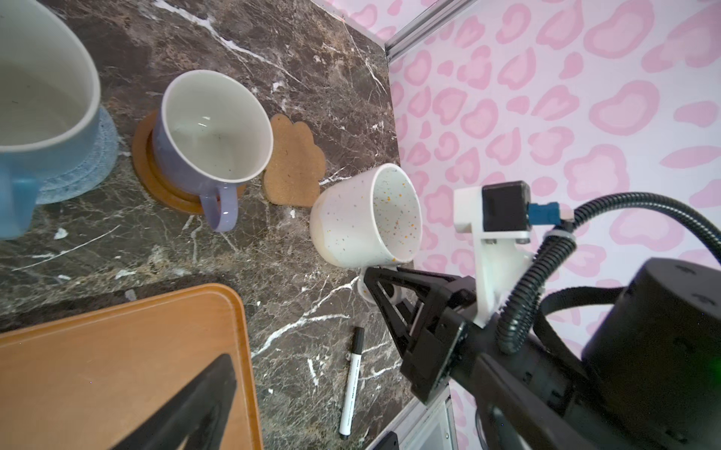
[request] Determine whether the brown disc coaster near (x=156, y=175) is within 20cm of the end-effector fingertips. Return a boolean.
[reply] false
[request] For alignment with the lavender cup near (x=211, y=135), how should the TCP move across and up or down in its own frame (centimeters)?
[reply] left: 15.1cm and up: 4.5cm
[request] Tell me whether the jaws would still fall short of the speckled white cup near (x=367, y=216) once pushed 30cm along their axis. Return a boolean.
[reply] false
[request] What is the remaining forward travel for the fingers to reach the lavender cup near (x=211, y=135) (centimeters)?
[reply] 23.2cm
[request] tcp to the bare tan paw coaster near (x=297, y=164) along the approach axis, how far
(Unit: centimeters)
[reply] 30.2cm
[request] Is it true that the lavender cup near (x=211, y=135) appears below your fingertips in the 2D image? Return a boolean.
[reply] false
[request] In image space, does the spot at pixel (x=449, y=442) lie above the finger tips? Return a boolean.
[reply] false
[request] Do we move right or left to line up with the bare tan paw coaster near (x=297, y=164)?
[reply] left
